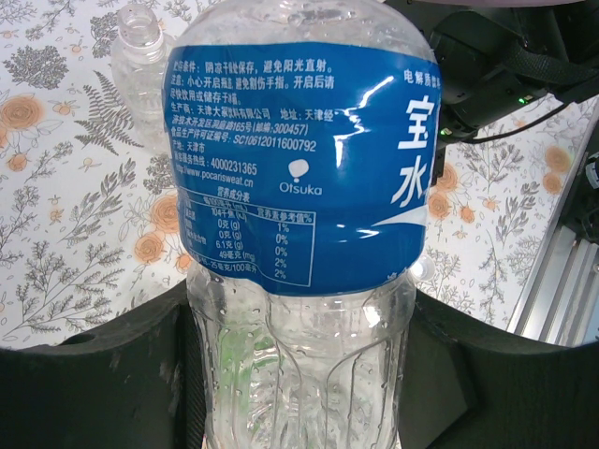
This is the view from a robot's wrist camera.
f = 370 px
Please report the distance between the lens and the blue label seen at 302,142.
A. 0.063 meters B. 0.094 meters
A
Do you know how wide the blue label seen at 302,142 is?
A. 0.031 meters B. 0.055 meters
B
